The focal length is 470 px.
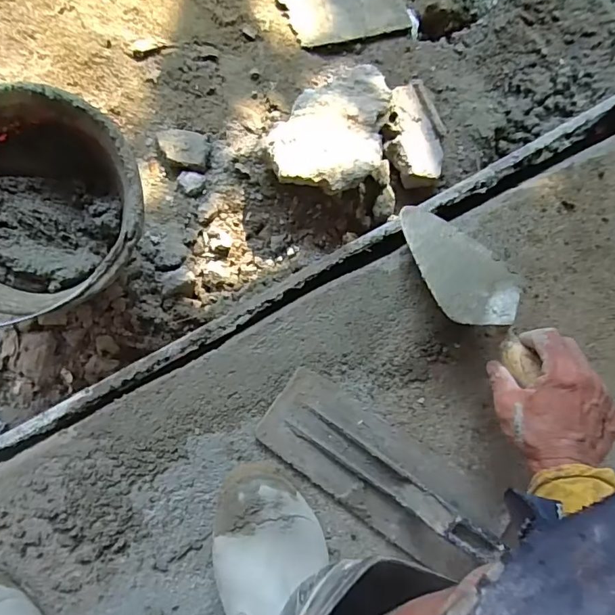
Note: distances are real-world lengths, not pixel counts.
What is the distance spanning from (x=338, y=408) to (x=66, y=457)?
27.2 cm

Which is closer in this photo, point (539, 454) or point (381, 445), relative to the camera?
point (539, 454)

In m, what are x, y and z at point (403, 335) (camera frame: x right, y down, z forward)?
(0.102, 0.031, 0.509)

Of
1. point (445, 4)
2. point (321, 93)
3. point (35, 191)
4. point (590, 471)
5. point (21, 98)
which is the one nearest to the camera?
point (590, 471)

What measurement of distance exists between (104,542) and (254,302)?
0.924 feet

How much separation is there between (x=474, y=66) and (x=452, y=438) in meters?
0.615

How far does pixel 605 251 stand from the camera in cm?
56.1

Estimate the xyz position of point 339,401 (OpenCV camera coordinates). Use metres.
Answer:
(0.033, 0.098, 0.489)

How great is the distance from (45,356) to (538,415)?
0.589 metres

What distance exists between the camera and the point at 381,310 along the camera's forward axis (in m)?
0.504

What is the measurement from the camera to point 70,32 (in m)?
0.635

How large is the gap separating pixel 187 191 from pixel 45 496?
0.430 metres

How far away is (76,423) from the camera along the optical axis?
447mm

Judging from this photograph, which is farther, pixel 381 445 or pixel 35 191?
pixel 35 191

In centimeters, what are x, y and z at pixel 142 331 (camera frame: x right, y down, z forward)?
(-22.9, 3.3, 63.8)

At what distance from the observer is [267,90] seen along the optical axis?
2.353 ft

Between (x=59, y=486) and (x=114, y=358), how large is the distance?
0.224 meters

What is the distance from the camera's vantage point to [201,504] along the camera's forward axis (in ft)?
1.540

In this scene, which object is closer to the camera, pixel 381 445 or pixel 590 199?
pixel 381 445

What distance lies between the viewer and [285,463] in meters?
0.480

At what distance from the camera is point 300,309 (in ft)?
1.617

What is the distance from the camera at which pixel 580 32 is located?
0.842 meters

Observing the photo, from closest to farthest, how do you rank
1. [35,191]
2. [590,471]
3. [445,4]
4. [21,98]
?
[590,471]
[21,98]
[35,191]
[445,4]
